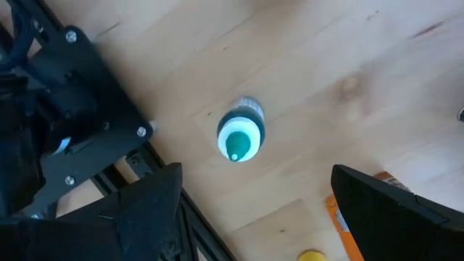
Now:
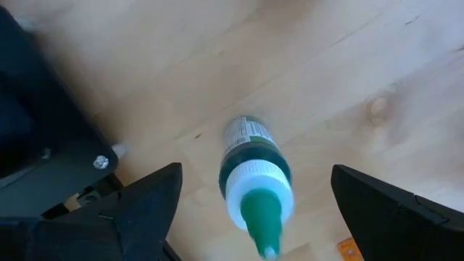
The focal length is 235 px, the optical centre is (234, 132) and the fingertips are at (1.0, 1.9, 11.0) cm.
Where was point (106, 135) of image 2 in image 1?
[145, 113]
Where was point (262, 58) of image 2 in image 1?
[256, 51]
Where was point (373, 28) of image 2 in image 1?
[341, 23]
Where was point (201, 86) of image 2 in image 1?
[210, 75]
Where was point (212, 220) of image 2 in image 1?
[224, 180]
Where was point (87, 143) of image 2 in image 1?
[132, 118]
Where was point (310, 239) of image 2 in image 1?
[301, 195]
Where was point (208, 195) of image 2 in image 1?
[220, 160]
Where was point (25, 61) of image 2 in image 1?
[92, 63]
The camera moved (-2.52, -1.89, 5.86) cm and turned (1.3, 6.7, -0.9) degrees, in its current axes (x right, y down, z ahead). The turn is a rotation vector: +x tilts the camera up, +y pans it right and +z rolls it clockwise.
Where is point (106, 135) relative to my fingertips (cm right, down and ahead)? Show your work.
Match in image 1: (145, 113)
Lens distortion: small
Corrected for the turn = (145, 113) rotated by (-1.3, -6.7, 0.9) degrees = (112, 116)
Shift in y = 116 - 135 = -19 px
Pixels from centre = 116 - 132 = -16 px
Depth = (focal length * move down - pixels from centre * move ahead) / shift = (235 * (-1.89) - (-16) * 5.86) / (-19) = (-444.15 - (-93.76)) / (-19) = -350.39 / (-19) = 18.4 cm
Right of the camera = (x - centre x) * depth / focal length = (106 - 234) * 18.4 / 235 = -10.0 cm
Down from the camera = (y - centre y) * depth / focal length = (135 - 132) * 18.4 / 235 = 0.2 cm
Offset = (right, down, depth) - fingertips = (-10.0, 0.2, 18.4) - (1.0, 1.9, 11.0) = (-11.0, -1.7, 7.4) cm
Would the fingertips close on that exact spot? no
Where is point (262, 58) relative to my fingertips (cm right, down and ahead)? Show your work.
Match in image 1: (256, 51)
Lens distortion: small
Corrected for the turn = (256, 51) rotated by (-1.3, -6.7, 0.9) degrees = (230, 57)
Shift in x = 230 - 262 = -32 px
Pixels from centre = 230 - 234 = -4 px
Depth = (focal length * move right - pixels from centre * move ahead) / shift = (235 * (-2.52) - (-4) * 5.86) / (-32) = (-592.2 - (-23.44)) / (-32) = -568.76 / (-32) = 17.8 cm
Right of the camera = (x - centre x) * depth / focal length = (262 - 234) * 17.8 / 235 = 2.1 cm
Down from the camera = (y - centre y) * depth / focal length = (58 - 132) * 17.8 / 235 = -5.6 cm
Offset = (right, down, depth) - fingertips = (2.1, -5.6, 17.8) - (1.0, 1.9, 11.0) = (1.1, -7.5, 6.8) cm
Would the fingertips close on that exact spot? no
